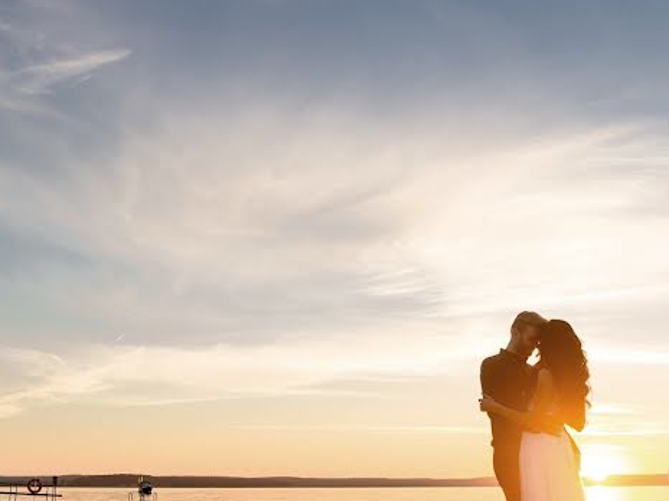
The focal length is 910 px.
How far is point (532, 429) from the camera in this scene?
9897mm

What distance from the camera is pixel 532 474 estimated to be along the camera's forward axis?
9.84 meters

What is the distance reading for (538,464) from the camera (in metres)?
9.85

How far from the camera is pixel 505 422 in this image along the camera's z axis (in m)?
10.1

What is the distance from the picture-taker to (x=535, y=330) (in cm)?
1005

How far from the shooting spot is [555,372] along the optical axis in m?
9.89

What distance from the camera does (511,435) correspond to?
1009cm

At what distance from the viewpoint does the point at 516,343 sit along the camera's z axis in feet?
33.0

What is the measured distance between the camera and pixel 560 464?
993 cm
